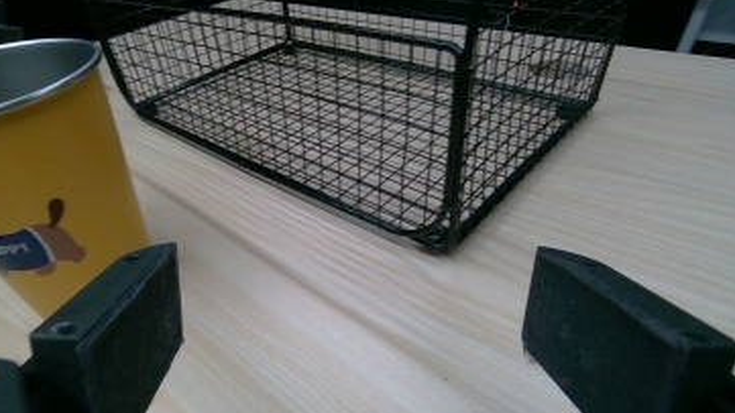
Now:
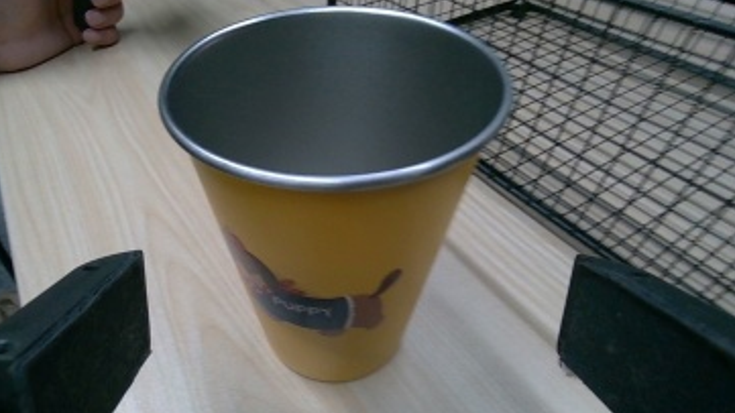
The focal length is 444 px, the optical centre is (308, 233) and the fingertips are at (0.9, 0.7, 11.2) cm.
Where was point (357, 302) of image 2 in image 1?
[40, 232]
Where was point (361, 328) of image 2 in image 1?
[68, 261]
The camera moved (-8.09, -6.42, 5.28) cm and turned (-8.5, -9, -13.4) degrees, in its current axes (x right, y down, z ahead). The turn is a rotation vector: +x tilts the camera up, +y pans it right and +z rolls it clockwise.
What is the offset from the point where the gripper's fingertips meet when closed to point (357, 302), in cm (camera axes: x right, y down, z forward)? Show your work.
Same point in image 1: (40, 232)
Lens distortion: small
With the camera's turn undone = (40, 232) rotated by (8.5, 9, 13.4) degrees = (137, 117)
Disparity in x = 137 - 357 = -220 px
Pixels from centre = 137 - 308 = -171 px
Depth = (focal length * move right - pixels from centre * move ahead) / disparity = (444 * (-8.09) - (-171) * 5.28) / (-220) = (-3591.96 - (-902.88)) / (-220) = -2689.08 / (-220) = 12.2 cm
Right of the camera = (x - centre x) * depth / focal length = (357 - 308) * 12.2 / 444 = 1.3 cm
Down from the camera = (y - centre y) * depth / focal length = (302 - 233) * 12.2 / 444 = 1.9 cm
From the fingertips = (right, down, depth) - fingertips = (1.3, 1.9, 12.2) - (0.9, 0.7, 11.2) = (0.4, 1.2, 1.0) cm
Between the fingers? maybe
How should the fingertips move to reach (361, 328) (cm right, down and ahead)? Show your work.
Same point in image 1: (68, 261)
Lens distortion: small
With the camera's turn undone = (68, 261) rotated by (8.5, 9, 13.4) degrees = (157, 150)
Disparity in x = 157 - 361 = -204 px
Pixels from centre = 157 - 308 = -151 px
Depth = (focal length * move right - pixels from centre * move ahead) / disparity = (444 * (-8.09) - (-151) * 5.28) / (-204) = (-3591.96 - (-797.28)) / (-204) = -2794.68 / (-204) = 13.7 cm
Right of the camera = (x - centre x) * depth / focal length = (361 - 308) * 13.7 / 444 = 1.6 cm
Down from the camera = (y - centre y) * depth / focal length = (328 - 233) * 13.7 / 444 = 2.9 cm
From the fingertips = (right, down, depth) - fingertips = (1.6, 2.9, 13.7) - (0.9, 0.7, 11.2) = (0.7, 2.2, 2.5) cm
Between the fingers? no
